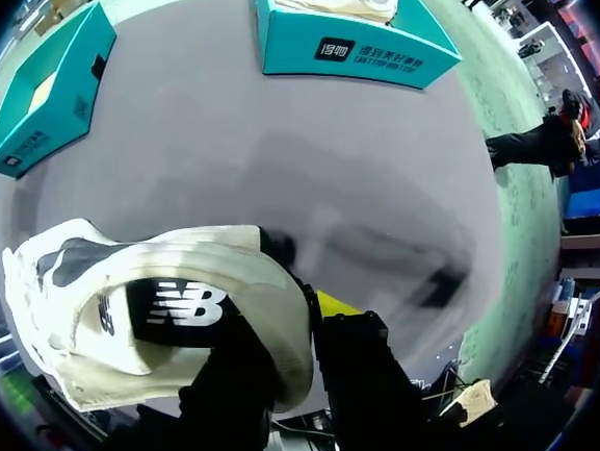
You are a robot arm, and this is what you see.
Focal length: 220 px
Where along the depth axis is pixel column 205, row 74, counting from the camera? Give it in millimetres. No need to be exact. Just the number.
292

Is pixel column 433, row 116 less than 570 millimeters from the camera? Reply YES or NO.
YES

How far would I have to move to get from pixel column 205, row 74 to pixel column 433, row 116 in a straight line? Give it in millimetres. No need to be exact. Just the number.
478

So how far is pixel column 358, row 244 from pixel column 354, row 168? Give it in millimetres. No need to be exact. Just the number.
122

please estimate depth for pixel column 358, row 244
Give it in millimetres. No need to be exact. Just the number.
338

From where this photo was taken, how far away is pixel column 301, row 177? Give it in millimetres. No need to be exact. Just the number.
323

